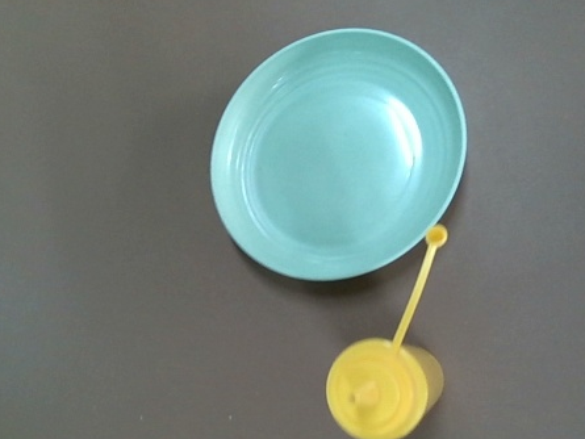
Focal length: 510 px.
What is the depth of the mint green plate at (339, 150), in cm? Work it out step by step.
True size ≈ 19.8 cm
Edges: (212, 154), (464, 154)
Size in pixels = 464 - 212 = 252 px
Depth = focal length × true size / size in pixels = 510 × 19.8 / 252 = 40.1 cm
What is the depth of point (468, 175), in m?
0.374
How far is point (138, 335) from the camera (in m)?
0.441
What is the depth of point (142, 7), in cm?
49.6
